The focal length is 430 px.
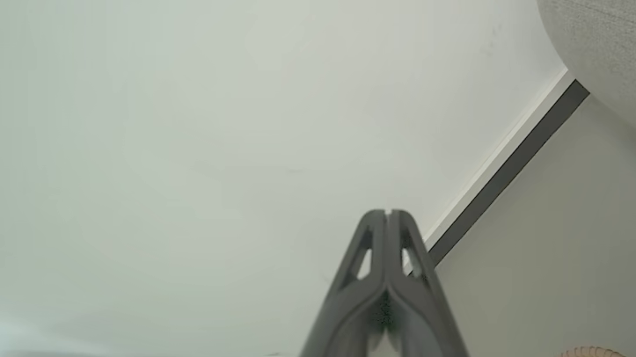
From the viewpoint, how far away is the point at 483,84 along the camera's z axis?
2.262ft

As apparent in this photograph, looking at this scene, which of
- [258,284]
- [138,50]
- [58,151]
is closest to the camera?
[138,50]

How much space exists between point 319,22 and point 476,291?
21.01 inches

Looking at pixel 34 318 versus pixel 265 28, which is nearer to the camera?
pixel 265 28

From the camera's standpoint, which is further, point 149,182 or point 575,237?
point 149,182

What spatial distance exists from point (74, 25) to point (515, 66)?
66.2cm

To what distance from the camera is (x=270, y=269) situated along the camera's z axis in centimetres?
90.2

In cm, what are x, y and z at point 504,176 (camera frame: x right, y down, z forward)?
(35.1, -0.6, 77.2)

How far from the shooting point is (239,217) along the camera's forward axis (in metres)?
0.837

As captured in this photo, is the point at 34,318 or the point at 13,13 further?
the point at 34,318

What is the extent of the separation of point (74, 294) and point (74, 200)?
24.0 cm

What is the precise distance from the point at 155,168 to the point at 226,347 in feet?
1.584

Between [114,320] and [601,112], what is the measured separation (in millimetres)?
1043

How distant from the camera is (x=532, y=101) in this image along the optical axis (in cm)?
70.1

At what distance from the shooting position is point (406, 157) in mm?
763

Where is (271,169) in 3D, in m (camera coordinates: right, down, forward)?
(-0.080, -0.016, 0.781)

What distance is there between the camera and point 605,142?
611 millimetres

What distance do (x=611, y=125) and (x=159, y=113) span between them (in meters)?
0.720

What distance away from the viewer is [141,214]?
835 millimetres

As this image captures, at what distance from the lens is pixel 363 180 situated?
0.790 m

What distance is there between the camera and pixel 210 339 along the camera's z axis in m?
1.014

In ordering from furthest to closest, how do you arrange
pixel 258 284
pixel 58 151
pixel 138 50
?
1. pixel 258 284
2. pixel 58 151
3. pixel 138 50

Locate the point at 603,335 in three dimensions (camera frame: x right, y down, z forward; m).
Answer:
(0.362, 0.202, 0.487)
